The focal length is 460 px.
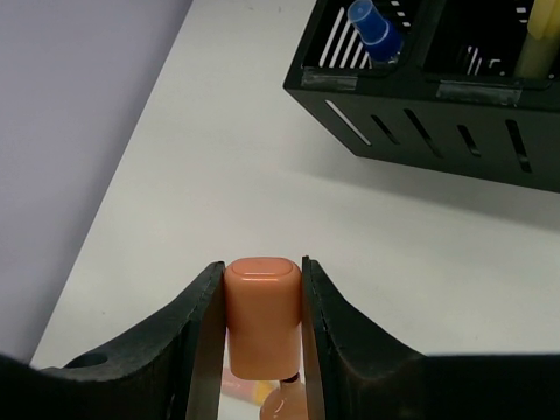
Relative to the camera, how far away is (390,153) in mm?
385

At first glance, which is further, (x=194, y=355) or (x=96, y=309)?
(x=96, y=309)

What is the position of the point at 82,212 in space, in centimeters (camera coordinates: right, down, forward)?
(-28.2, 0.4, 65.6)

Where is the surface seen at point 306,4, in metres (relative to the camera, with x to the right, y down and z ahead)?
(0.031, -0.242, 0.541)

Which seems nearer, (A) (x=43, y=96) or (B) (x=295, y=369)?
(B) (x=295, y=369)

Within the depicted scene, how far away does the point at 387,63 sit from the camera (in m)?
0.310

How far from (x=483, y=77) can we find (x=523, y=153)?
0.067 m

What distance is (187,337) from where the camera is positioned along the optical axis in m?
0.089

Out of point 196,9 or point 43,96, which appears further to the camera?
point 196,9

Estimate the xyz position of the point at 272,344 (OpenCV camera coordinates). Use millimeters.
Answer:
(-2, 41, 141)

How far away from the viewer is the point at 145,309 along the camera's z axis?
528 mm

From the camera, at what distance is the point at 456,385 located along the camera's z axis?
3.3cm

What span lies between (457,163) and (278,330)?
25.8cm

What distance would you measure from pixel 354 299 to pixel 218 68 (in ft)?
1.176

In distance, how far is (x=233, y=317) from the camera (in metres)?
0.138

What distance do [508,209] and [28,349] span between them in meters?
0.641

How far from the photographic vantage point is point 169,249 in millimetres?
537

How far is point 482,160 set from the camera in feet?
1.052

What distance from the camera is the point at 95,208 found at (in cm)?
66.9

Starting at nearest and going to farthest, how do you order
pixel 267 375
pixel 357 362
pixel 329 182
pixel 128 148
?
1. pixel 357 362
2. pixel 267 375
3. pixel 329 182
4. pixel 128 148

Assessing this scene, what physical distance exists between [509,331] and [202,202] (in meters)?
0.341

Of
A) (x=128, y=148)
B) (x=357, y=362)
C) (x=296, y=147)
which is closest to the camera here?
(x=357, y=362)

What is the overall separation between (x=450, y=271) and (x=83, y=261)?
0.484 meters
